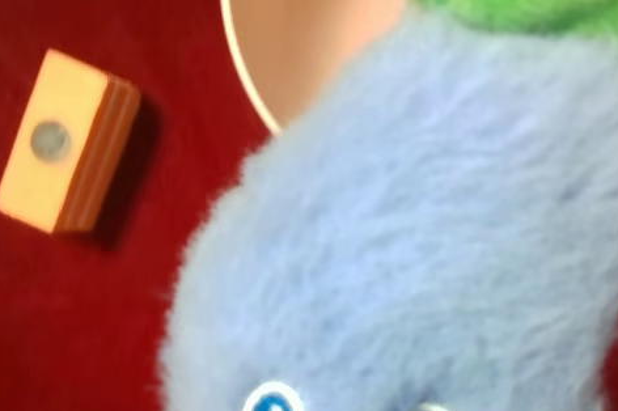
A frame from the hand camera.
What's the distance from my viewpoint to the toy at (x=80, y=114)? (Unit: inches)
10.7 in
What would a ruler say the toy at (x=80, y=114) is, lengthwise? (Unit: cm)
5.8 cm
